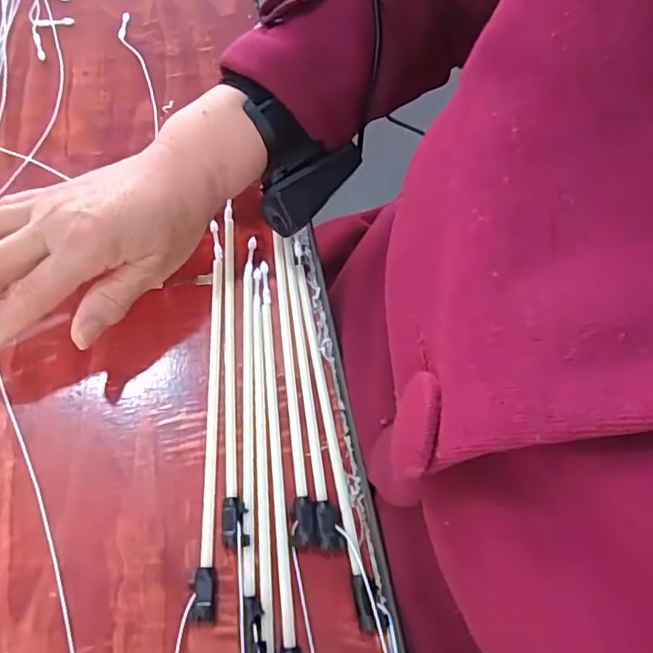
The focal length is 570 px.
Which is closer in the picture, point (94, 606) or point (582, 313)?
point (582, 313)

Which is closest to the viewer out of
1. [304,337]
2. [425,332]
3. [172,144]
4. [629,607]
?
[629,607]

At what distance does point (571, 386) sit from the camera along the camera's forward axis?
0.515 ft

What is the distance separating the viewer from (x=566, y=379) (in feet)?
0.52

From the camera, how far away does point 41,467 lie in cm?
30.0

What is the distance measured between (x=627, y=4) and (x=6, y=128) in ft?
1.28

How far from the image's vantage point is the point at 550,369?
162 mm

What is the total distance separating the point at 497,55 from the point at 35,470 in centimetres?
29.4

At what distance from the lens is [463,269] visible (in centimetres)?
19.3

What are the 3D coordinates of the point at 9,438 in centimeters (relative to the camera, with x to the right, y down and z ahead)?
(-17.9, 6.3, 30.3)

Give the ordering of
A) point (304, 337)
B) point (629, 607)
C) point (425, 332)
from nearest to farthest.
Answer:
point (629, 607) → point (425, 332) → point (304, 337)

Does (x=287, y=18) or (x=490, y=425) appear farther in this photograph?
(x=287, y=18)

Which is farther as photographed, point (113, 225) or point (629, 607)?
point (113, 225)

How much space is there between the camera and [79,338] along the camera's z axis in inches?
11.02

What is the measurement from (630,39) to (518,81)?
0.03 metres

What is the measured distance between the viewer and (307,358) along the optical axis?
34.9cm

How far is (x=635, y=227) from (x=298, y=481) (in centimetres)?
21.4

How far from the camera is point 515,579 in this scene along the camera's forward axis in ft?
0.61

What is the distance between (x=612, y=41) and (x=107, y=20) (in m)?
0.42

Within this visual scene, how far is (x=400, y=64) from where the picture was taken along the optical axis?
13.57 inches

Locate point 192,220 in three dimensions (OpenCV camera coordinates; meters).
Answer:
(-0.076, -0.060, 0.305)

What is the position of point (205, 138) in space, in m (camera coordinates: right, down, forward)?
(-0.069, -0.106, 0.302)
